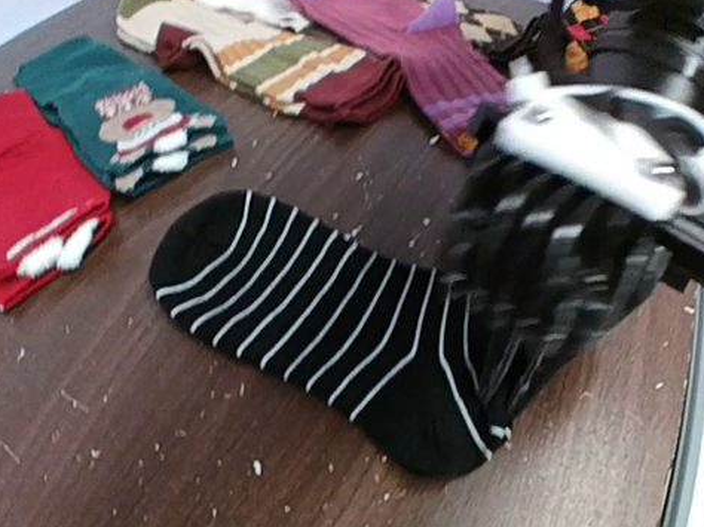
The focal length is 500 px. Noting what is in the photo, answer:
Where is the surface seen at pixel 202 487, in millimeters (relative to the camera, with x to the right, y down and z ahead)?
(-58, 82, 169)

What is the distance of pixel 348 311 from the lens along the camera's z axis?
0.217 metres

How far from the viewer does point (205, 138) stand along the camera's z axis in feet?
0.952

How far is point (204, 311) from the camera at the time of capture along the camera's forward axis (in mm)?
215

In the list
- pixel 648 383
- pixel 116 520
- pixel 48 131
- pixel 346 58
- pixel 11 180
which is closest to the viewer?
pixel 116 520

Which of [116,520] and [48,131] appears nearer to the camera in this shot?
[116,520]

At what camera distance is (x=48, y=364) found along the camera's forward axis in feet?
0.659

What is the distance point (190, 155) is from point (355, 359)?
16.7cm

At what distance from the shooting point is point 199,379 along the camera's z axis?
0.199 metres

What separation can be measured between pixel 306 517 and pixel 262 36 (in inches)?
14.27

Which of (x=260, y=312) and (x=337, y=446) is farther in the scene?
(x=260, y=312)

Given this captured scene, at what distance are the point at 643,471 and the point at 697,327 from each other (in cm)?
9.6

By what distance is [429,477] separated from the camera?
0.173m

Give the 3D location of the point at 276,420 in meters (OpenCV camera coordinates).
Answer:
(-0.030, 0.061, 0.188)

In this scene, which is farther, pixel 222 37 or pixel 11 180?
pixel 222 37

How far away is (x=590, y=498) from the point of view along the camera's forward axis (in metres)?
0.164

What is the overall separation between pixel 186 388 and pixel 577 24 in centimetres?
50.1

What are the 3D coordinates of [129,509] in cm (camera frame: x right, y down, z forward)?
(-8.7, 9.1, 16.2)

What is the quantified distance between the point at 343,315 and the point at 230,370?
0.054 meters

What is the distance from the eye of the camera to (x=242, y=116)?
323 millimetres

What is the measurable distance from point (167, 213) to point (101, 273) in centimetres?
5.0

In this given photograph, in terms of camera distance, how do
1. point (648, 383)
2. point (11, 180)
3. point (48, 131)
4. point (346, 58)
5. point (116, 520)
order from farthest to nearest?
point (346, 58) > point (48, 131) > point (11, 180) > point (648, 383) > point (116, 520)

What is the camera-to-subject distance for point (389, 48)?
0.354 m
